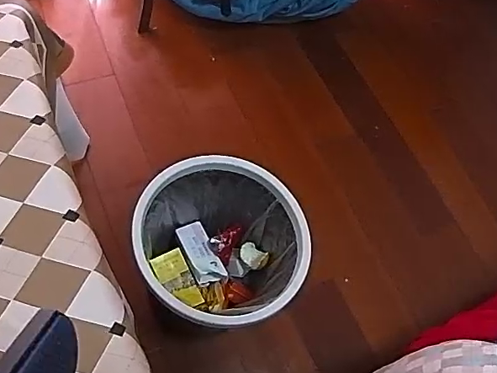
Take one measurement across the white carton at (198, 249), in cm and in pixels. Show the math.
Actual size ≈ 10.6 cm
Opposite edges: (186, 224), (215, 282)
Size in pixels = √((215 - 186)² + (282 - 224)²) = 65 px
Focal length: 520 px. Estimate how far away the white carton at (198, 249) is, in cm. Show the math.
Depth = focal length × actual size / size in pixels = 520 × 10.6 / 65 = 84.8 cm
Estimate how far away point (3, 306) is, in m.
0.400
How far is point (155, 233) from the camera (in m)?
0.783
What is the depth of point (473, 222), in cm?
119.6
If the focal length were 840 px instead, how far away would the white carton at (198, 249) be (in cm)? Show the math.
Depth = focal length × actual size / size in pixels = 840 × 10.6 / 65 = 137.0 cm
